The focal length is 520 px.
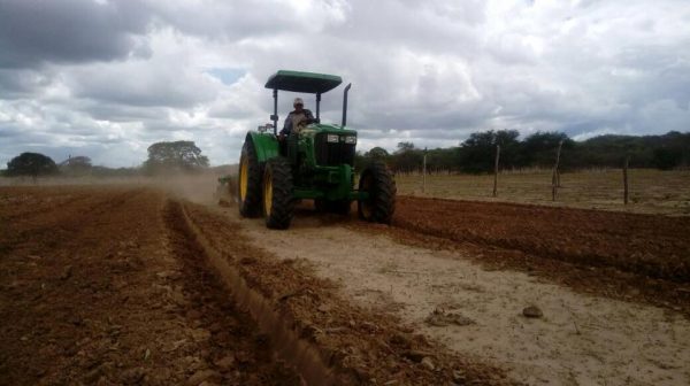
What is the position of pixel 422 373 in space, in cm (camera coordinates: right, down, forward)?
(41, 95, 272)

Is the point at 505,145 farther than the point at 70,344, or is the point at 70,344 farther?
the point at 505,145

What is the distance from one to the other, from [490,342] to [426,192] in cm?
1770

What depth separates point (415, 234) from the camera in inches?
309

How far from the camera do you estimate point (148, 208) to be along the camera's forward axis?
12.4 m

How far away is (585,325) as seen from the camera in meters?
3.60

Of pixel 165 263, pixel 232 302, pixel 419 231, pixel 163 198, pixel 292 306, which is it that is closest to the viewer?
pixel 292 306

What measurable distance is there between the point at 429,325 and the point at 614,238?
178 inches

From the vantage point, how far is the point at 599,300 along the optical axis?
4258 millimetres

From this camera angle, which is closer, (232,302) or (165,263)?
(232,302)

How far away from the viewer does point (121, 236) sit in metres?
7.57

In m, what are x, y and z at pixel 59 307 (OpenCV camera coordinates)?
(-2.26, 0.90, 4.08)

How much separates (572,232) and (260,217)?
552cm

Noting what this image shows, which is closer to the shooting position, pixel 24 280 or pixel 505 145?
pixel 24 280

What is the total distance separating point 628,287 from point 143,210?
33.0ft

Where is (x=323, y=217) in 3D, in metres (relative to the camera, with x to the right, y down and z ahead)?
(-0.40, 0.46, 9.69)

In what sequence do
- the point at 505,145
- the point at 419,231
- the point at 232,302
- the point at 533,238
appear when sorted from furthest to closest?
the point at 505,145 > the point at 419,231 > the point at 533,238 > the point at 232,302

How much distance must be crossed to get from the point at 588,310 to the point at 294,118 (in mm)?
6795

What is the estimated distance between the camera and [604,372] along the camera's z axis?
2805 millimetres

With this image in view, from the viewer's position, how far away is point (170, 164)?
1705 inches

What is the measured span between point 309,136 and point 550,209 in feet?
18.7

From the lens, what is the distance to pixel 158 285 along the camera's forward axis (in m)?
4.66

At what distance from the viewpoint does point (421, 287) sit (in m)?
4.59
